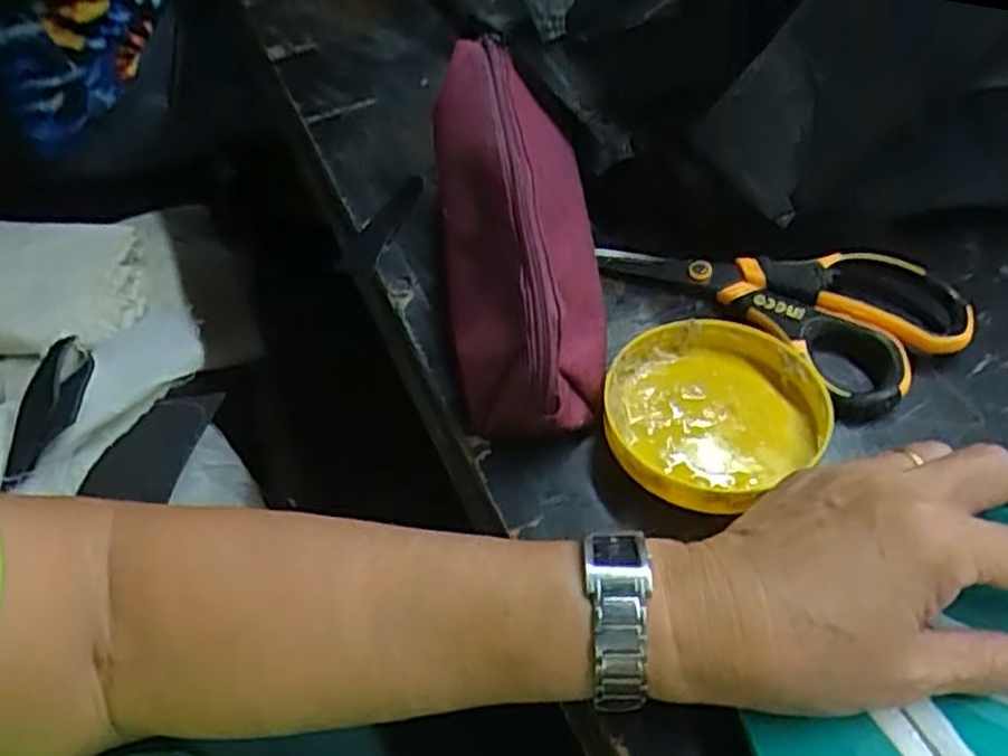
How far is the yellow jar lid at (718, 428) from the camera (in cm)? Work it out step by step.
Endpoints: (603, 415), (833, 415)
Real size ≈ 10.0 cm
Apparent size = 833 − 603 = 230 px
Focal length ≈ 820 px
Distance = focal length × real size / apparent size = 820 × 10.0 / 230 = 35.7 cm
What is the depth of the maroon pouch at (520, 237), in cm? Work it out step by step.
Endpoints: (493, 39), (523, 435)
Real size ≈ 17.8 cm
Apparent size = √((523 − 493)² + (435 − 39)²) = 397 px
Distance = focal length × real size / apparent size = 820 × 17.8 / 397 = 36.8 cm
